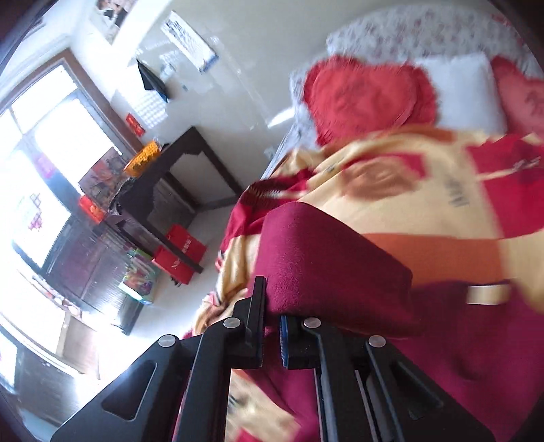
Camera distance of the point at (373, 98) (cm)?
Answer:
Roughly 45.6 cm.
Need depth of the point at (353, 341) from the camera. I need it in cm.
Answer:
That's 7.1 cm.
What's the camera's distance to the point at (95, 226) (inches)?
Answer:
Close to 61.5 in.
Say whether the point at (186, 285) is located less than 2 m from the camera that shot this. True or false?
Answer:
true
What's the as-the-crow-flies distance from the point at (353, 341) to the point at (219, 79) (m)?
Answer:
It comes to 1.445 m.
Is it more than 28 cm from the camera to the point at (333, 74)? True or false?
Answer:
true
